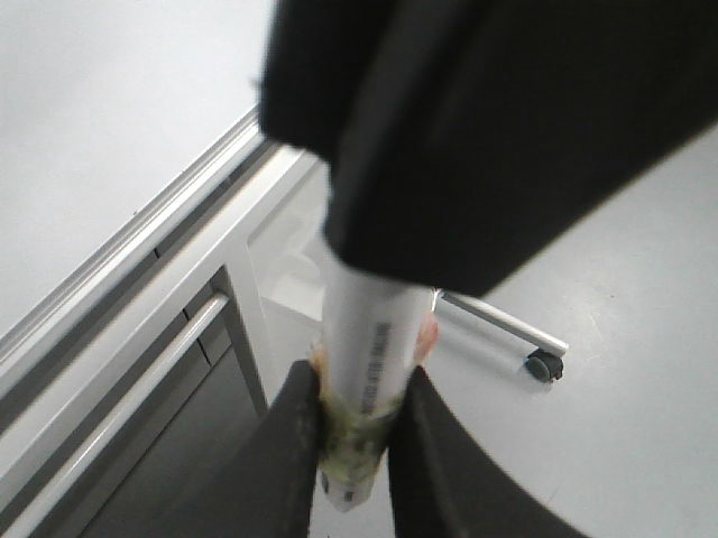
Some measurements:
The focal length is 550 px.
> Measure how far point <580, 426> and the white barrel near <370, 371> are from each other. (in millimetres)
The distance is about 1134 mm.
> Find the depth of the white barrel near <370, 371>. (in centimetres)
Close to 8.5 cm.
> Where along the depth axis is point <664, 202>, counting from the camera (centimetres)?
That's 142.3 cm.
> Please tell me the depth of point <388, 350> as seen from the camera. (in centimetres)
Point <388, 350> sits about 8.1 cm away.
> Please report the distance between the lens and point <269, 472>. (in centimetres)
About 7.4 cm from the camera.
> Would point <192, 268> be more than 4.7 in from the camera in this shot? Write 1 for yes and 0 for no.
1
